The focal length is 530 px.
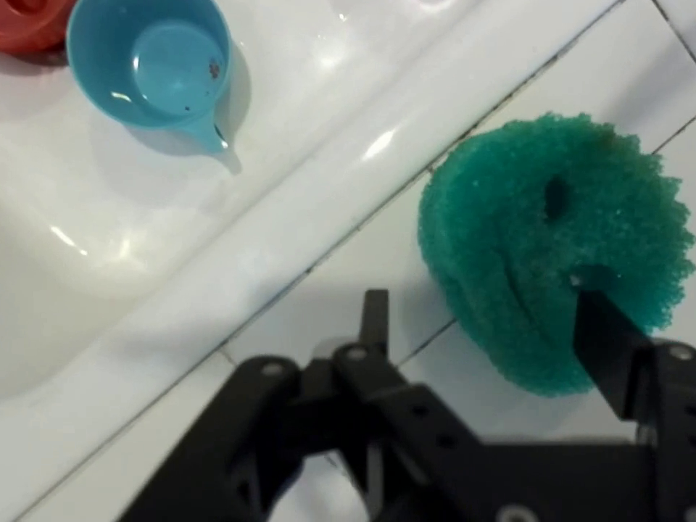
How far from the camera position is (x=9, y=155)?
1.322ft

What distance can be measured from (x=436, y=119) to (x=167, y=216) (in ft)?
0.858

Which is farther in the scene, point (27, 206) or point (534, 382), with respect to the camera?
point (27, 206)

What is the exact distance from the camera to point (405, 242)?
0.717 ft

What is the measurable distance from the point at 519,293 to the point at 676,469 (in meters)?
0.105

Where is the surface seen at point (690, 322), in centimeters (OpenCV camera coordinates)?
(15.1, 2.7, 22.3)

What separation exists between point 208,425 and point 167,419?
14.3 centimetres

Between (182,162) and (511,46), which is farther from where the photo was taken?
(182,162)

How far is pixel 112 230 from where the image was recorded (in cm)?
41.1

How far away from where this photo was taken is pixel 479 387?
227 millimetres

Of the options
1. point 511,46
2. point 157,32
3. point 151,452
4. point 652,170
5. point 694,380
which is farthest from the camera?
point 157,32

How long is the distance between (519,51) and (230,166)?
250 mm

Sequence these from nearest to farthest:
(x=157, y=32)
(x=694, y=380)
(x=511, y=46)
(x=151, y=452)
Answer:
(x=694, y=380) < (x=511, y=46) < (x=151, y=452) < (x=157, y=32)

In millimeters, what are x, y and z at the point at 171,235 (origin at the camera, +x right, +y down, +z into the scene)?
(-131, -19, 410)

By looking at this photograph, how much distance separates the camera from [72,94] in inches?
15.71

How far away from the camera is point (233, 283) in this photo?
222 millimetres

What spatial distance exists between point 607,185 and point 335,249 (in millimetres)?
106

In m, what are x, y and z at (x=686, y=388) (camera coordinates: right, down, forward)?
(0.066, 0.025, 0.098)

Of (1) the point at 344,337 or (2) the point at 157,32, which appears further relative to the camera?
(2) the point at 157,32

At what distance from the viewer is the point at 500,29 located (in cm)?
20.7

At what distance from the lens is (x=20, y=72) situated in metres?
0.397

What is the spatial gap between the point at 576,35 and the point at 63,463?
0.275m

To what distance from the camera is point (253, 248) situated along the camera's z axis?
220 mm
